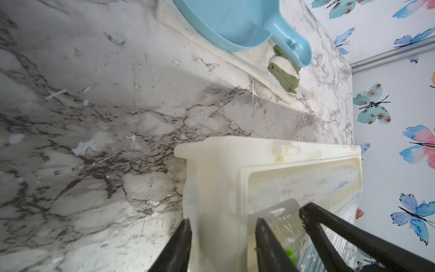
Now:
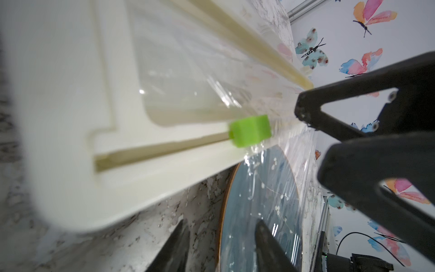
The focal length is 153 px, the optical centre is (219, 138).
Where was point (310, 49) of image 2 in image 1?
[371, 103]
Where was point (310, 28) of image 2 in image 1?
[375, 83]
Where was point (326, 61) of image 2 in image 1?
[388, 120]
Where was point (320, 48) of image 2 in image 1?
[383, 105]
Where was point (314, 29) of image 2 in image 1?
[379, 84]
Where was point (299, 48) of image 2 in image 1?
[358, 99]
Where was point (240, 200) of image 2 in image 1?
hidden
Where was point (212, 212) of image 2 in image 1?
hidden
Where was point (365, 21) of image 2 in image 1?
out of view
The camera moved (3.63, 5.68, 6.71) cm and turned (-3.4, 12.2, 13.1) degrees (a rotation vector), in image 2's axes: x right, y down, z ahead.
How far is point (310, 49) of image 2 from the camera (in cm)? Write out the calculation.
In image 1: (371, 103)
Lens distortion: small, but non-square pixels can throw off triangulation
Depth ≈ 61.0 cm
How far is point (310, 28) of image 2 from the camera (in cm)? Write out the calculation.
In image 1: (375, 83)
Lens distortion: small, but non-square pixels can throw off triangulation
Depth ≈ 60.1 cm
